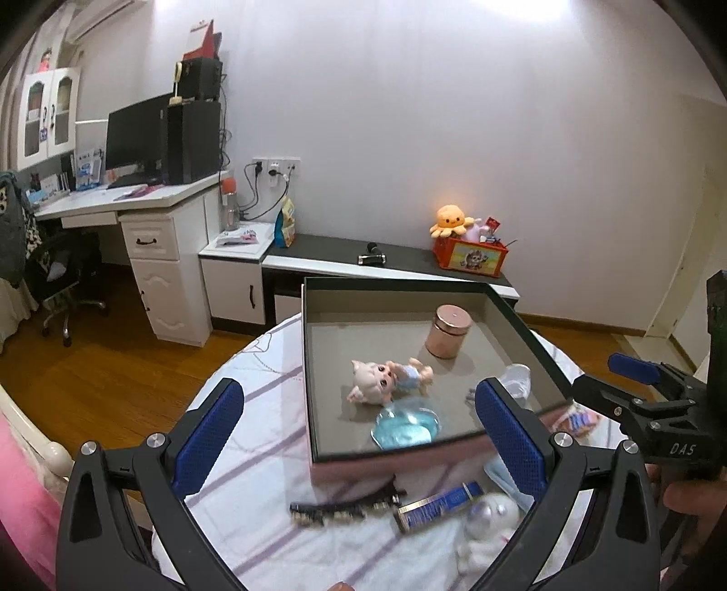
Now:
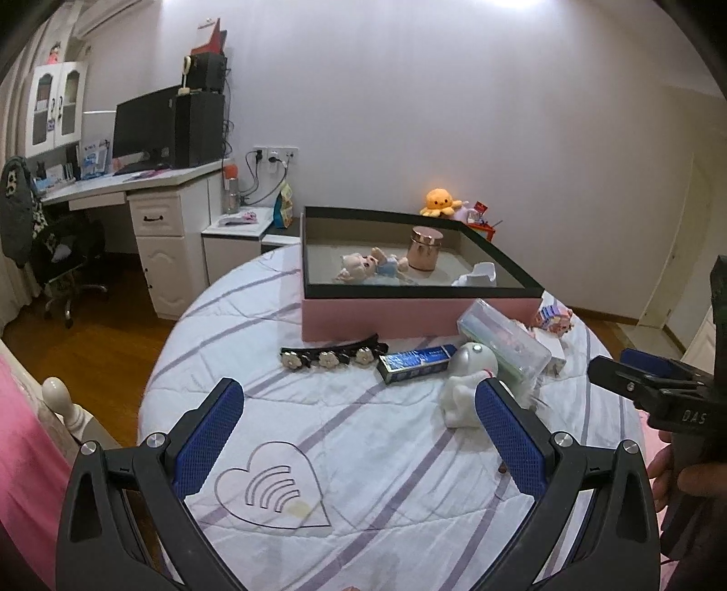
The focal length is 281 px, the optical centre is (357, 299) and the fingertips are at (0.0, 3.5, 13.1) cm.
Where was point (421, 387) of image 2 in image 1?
[437, 535]
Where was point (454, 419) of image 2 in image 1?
[466, 572]
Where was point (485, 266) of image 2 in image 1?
[518, 371]
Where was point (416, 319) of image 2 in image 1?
[438, 457]
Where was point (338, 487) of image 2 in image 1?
out of view
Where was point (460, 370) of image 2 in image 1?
[481, 524]
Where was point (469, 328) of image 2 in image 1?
[494, 473]
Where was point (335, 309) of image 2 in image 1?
[347, 466]
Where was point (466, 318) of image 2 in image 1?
[493, 464]
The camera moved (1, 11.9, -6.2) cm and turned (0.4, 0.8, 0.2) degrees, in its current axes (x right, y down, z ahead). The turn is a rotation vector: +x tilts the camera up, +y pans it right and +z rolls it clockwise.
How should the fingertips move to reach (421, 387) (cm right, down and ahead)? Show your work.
Match in image 1: (437, 535)
Lens distortion: too large to triangulate
Depth by eye ≈ 22.2 cm
Right of the camera ≈ 5.4 cm
Down from the camera ≈ 7.4 cm
From the fingertips = (right, down, depth) - fingertips = (5.4, 7.4, 22.2) - (0.0, 3.5, 13.1) = (5.4, 3.9, 9.1) cm
Would closing now pinch that exact spot? no
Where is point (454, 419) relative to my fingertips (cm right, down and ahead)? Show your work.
Match in image 1: (466, 572)
Lens distortion: too large to triangulate
Depth by eye ≈ 18.3 cm
Right of the camera ≈ 7.1 cm
Down from the camera ≈ 8.8 cm
From the fingertips = (right, down, depth) - fingertips = (7.1, 8.8, 18.3) - (0.0, 3.5, 13.1) = (7.1, 5.3, 5.2) cm
Would closing now pinch that exact spot? no
